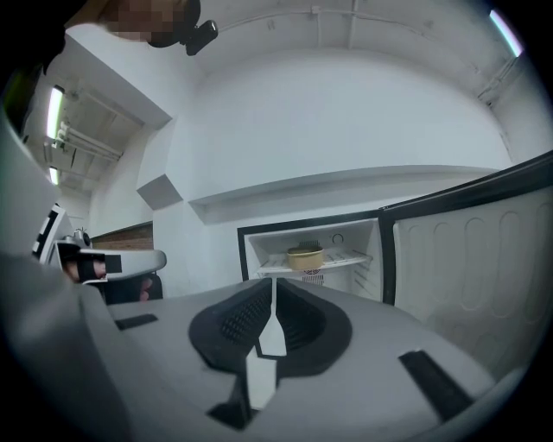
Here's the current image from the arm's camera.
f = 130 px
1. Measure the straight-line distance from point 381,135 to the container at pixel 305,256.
approximately 81.4 cm
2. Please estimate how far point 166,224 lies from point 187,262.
approximately 32.5 cm
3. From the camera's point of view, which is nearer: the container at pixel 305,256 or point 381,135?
the container at pixel 305,256
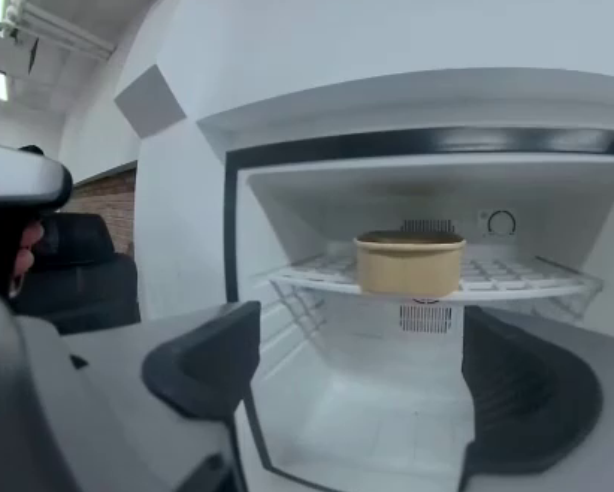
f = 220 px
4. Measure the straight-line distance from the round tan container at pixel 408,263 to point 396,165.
approximately 8.3 cm
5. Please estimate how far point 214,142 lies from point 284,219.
approximately 65.9 cm
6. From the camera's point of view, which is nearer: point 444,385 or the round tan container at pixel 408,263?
the round tan container at pixel 408,263
